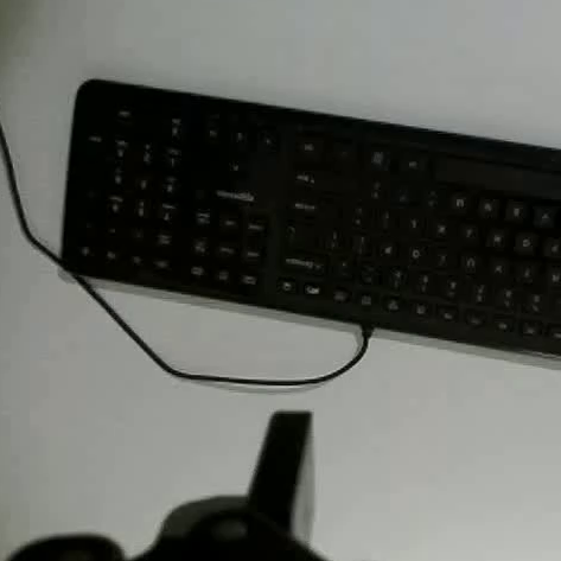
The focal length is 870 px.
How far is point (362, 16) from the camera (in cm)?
57.6
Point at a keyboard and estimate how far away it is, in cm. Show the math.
Position in the image: (396, 233)
Endpoints: (375, 327), (409, 127)
Size in pixels = sqrt((409 - 375)^2 + (327 - 127)^2) = 203 px
Real size ≈ 13.7 cm
Distance from the camera = focal length * real size / size in pixels = 870 * 13.7 / 203 = 58.7 cm
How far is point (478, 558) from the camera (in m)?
0.664
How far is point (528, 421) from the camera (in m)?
0.630
